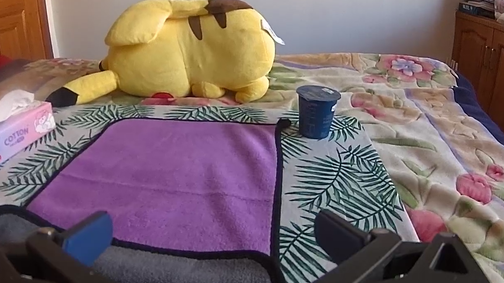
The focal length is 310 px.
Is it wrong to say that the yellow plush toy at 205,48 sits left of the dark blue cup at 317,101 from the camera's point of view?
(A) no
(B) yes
(A) no
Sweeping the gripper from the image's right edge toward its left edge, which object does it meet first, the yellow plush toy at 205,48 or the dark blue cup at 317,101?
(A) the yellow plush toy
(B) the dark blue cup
(B) the dark blue cup
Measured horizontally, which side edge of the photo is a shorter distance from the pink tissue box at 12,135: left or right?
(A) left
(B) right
(A) left
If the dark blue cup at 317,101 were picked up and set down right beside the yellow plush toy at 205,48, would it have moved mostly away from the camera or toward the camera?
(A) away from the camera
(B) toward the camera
(A) away from the camera
